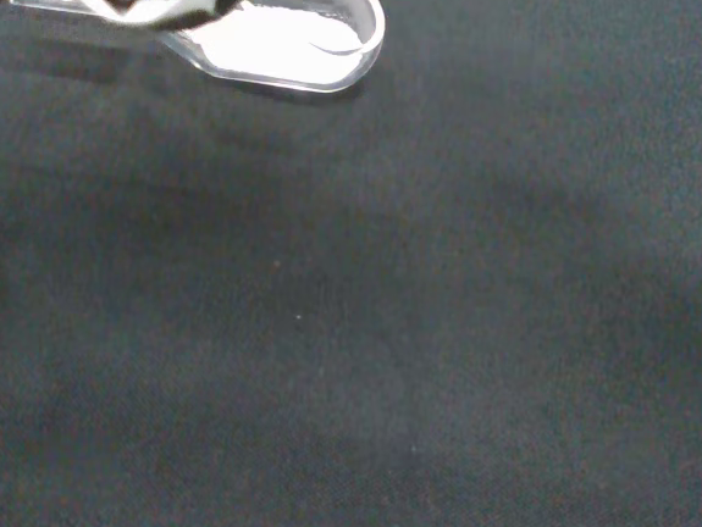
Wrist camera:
Along the viewing direction, how far away is the point at 402,268? Answer in metres. 0.184
Would you say the point at 266,93 or the point at 371,371 is farther from the camera? point at 266,93
Range to the point at 310,376? Answer in metres. 0.170
Estimate the camera's range to the point at 298,437. Answer in metres. 0.163
What's the depth of the point at 454,499 in this frame? Answer in metres. 0.157
How far from the point at 548,405 is the point at 298,437? Answer in metres. 0.056
Estimate the distance between the camera and the point at 548,405. Answer in metres. 0.167
